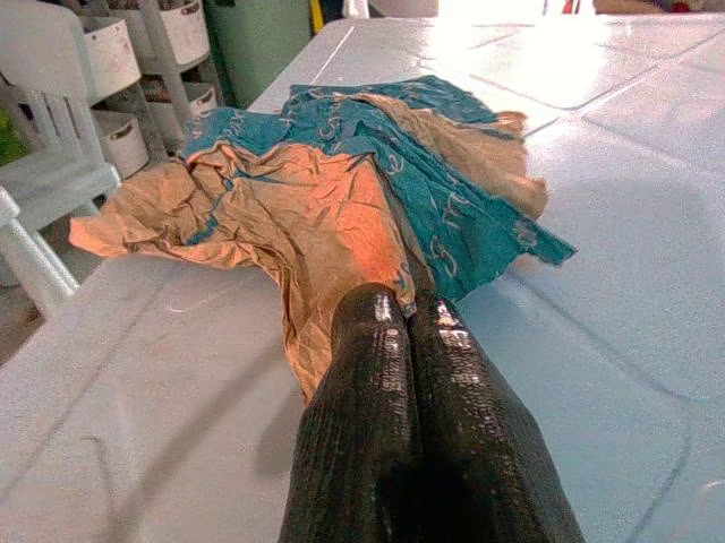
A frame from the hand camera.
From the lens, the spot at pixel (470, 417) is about 6.1cm away.
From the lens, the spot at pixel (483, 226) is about 12.7cm away.
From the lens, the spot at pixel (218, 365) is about 12.2cm away.
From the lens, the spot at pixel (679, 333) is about 12.1cm away.
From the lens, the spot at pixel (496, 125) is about 18.9cm away.
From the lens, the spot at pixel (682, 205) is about 17.1cm away.
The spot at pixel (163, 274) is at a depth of 15.3cm.
